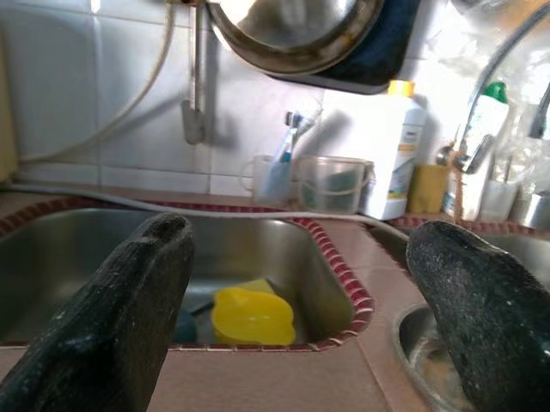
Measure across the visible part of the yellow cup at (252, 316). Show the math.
Actual size: about 10.7 cm
Opposite edges: (211, 315), (292, 317)
Apparent size = sqrt((292 - 211)^2 + (317 - 315)^2) = 81 px
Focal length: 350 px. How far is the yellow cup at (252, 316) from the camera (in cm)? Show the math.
Depth = focal length * actual size / apparent size = 350 * 10.7 / 81 = 46.2 cm
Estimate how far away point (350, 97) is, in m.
0.62
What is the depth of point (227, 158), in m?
0.62
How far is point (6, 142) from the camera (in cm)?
52.1
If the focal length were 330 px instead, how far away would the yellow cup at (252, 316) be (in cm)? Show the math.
Depth = focal length * actual size / apparent size = 330 * 10.7 / 81 = 43.6 cm
